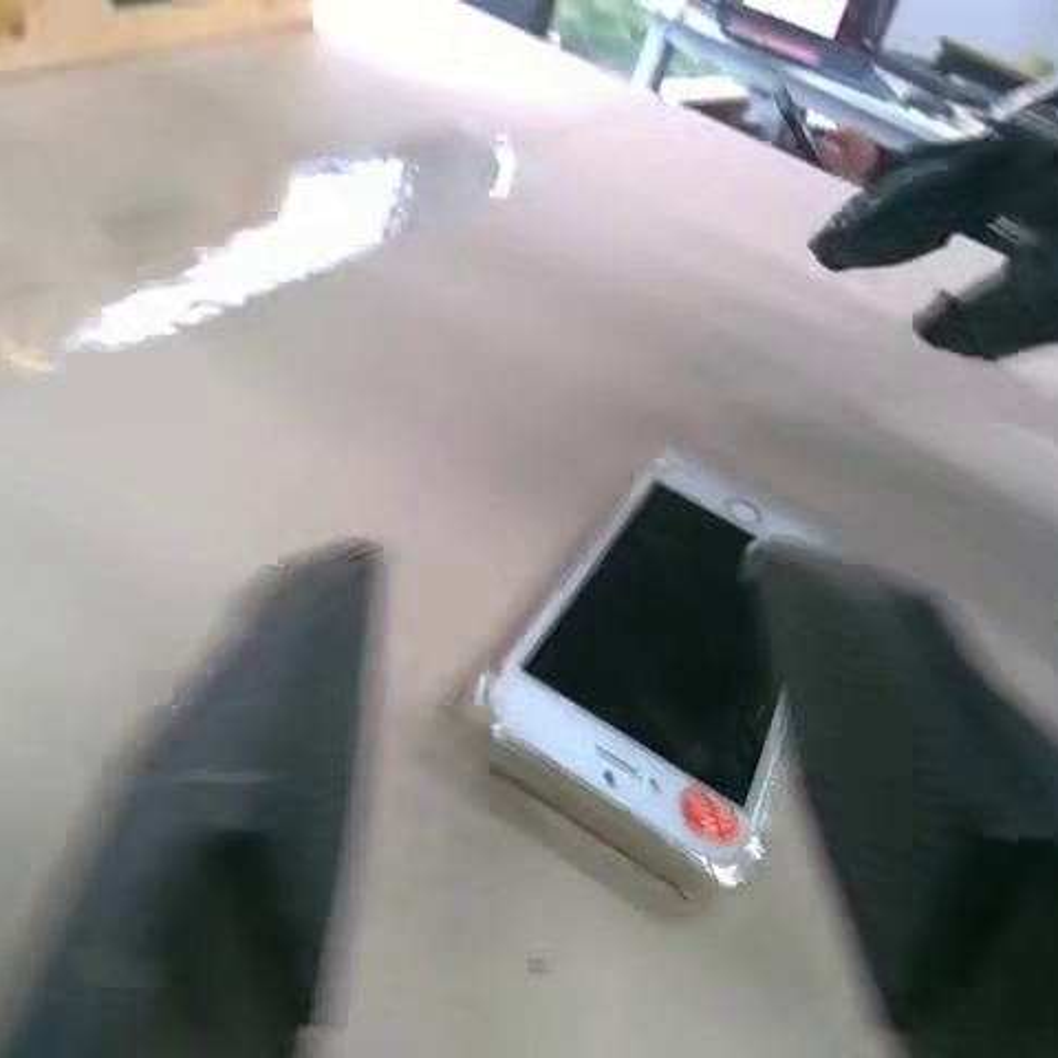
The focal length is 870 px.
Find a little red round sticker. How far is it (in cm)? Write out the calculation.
Position in the image: (713, 821)
Edge pixels: (681, 796), (734, 839)
Apparent size = √((734 - 681)² + (839 - 796)²) = 68 px
Physical size ≈ 1.2 cm
Depth = focal length · physical size / apparent size = 870 · 1.2 / 68 = 15.4 cm
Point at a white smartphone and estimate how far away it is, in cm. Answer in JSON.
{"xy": [638, 710], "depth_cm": 16.8}
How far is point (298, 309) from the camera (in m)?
0.251
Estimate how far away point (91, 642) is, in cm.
14.7
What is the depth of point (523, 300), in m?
0.296
